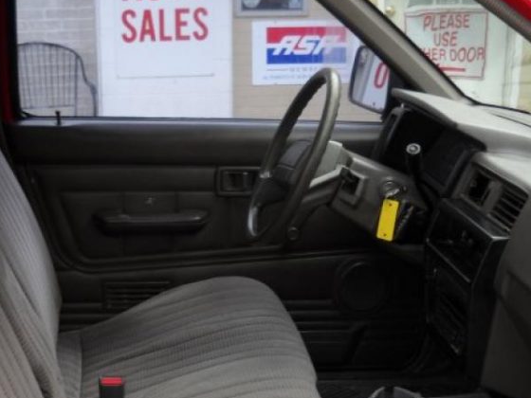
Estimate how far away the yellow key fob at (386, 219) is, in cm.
243.4
